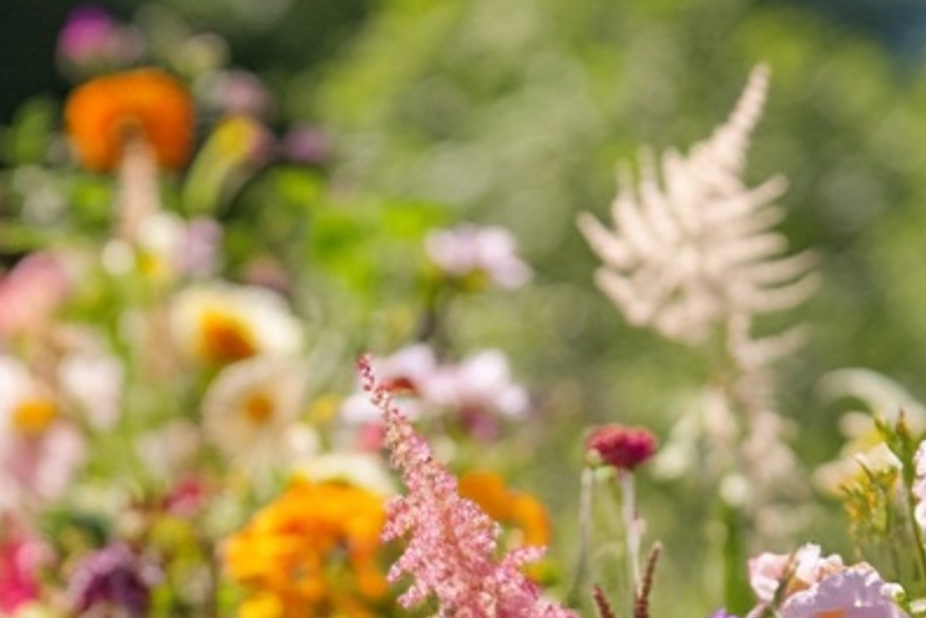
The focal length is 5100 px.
### With the gripper opened to 0.098 metres, will the white feathery plume fit between the fingers?
A: Yes B: No
A: Yes

### depth from camera for the white feathery plume
A: 1.42 metres B: 2.53 metres
A: 1.42 metres

